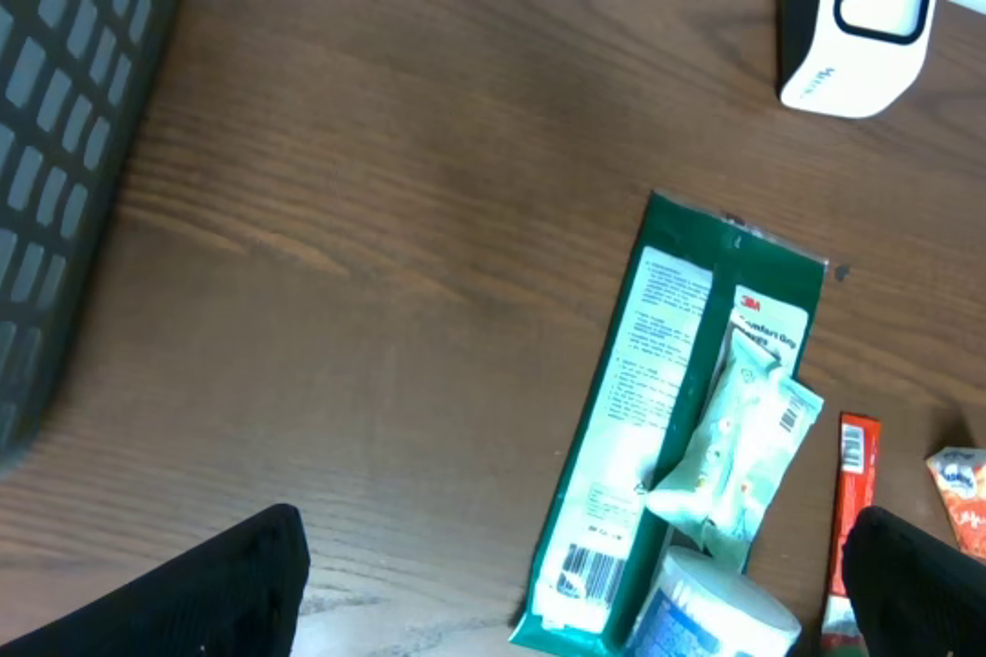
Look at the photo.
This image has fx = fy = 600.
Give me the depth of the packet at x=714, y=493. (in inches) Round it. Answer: 14 inches
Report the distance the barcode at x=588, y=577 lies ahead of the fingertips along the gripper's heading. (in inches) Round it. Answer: 7 inches
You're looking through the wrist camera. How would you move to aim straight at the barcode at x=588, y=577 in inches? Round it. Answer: right by 0 inches / down by 9 inches
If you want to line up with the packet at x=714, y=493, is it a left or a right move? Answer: right
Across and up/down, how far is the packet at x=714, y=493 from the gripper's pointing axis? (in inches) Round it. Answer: right by 3 inches / down by 7 inches
